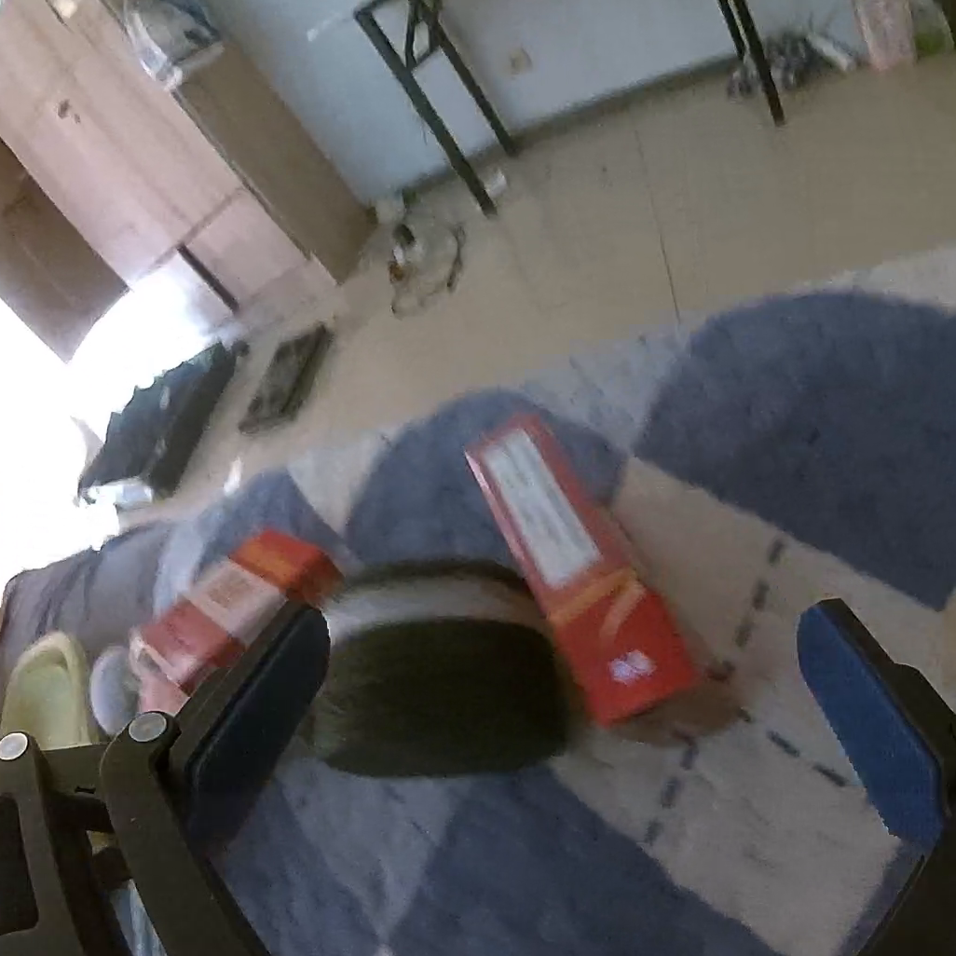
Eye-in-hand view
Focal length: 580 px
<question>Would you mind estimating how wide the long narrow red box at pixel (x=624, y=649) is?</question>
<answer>About 1.0 in.</answer>
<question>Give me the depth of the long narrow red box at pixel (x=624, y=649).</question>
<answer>About 4.6 in.</answer>
